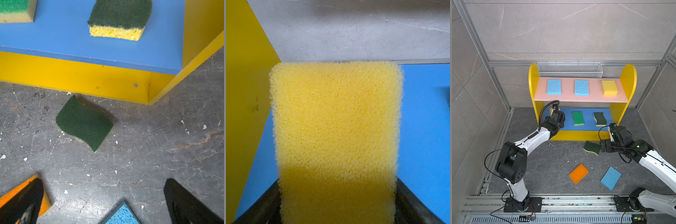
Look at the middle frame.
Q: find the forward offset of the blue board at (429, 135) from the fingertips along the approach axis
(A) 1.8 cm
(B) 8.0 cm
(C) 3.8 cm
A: C
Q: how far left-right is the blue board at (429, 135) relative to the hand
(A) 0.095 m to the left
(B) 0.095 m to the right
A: B
